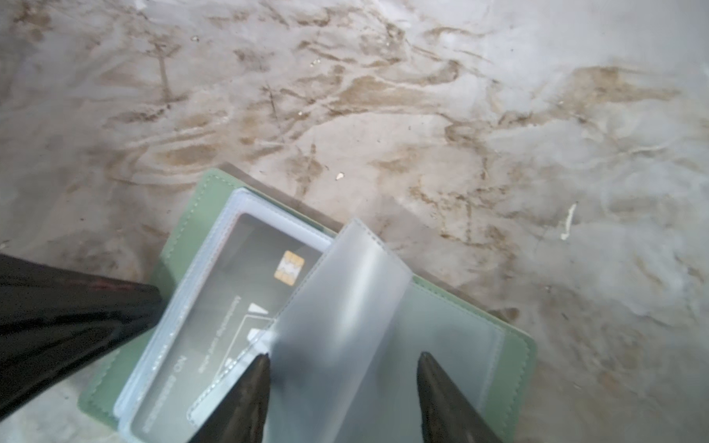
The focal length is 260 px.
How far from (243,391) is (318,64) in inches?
5.34

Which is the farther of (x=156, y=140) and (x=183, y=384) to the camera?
(x=156, y=140)

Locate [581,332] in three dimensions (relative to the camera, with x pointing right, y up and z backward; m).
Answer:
(0.100, -0.046, -0.120)

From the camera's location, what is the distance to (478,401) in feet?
0.354

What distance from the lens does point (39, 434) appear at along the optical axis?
10.1cm

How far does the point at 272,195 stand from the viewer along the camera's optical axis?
0.400 feet

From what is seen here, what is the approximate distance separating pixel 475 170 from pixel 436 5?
8.9 cm

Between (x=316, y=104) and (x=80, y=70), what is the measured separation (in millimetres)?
120

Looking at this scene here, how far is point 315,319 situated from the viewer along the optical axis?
0.099 meters

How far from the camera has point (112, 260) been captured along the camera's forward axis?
113 millimetres

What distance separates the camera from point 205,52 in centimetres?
13.1

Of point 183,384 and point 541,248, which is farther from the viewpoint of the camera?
point 541,248

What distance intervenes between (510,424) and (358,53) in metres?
0.172

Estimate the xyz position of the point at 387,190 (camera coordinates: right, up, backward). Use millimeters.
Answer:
(15, 14, -125)

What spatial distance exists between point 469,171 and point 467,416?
96 mm

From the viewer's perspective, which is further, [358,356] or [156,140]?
[156,140]

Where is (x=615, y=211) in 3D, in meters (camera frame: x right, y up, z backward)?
(0.124, 0.005, -0.130)

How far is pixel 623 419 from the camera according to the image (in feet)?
0.379

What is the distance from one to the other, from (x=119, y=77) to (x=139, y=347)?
4.81 inches

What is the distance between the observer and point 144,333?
105 millimetres

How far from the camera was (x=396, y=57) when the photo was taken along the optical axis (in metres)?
0.137
